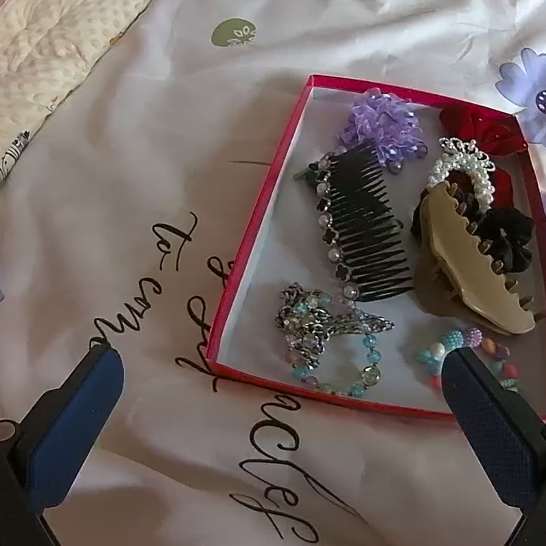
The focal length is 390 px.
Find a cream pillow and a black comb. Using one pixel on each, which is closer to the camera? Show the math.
Cream pillow: pixel (42, 42), depth: about 39.7 cm
Black comb: pixel (360, 227), depth: about 24.5 cm
Comparison: 24.5 < 39.7
Answer: black comb
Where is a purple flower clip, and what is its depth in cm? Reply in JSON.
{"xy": [381, 117], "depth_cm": 30.4}
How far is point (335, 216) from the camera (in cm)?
25.4
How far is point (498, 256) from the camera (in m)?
0.231
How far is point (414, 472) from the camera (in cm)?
14.9
